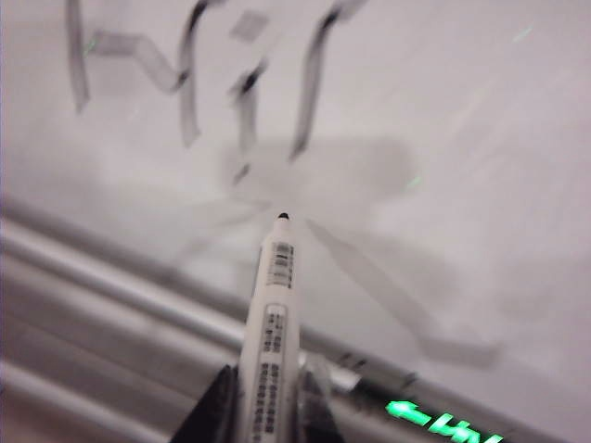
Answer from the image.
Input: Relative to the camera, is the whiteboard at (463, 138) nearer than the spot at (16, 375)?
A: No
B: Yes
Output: B
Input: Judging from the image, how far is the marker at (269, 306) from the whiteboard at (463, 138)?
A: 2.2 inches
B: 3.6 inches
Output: B
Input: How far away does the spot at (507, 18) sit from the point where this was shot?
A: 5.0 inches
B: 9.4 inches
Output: A
